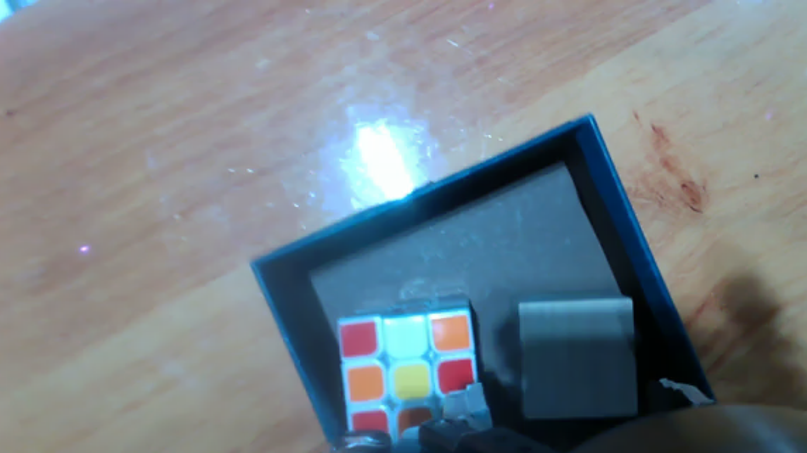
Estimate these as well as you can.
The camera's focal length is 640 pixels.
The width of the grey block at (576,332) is 4.5cm.
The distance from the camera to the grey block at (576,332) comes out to 25.9cm.
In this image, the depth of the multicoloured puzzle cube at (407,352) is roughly 25.1cm.
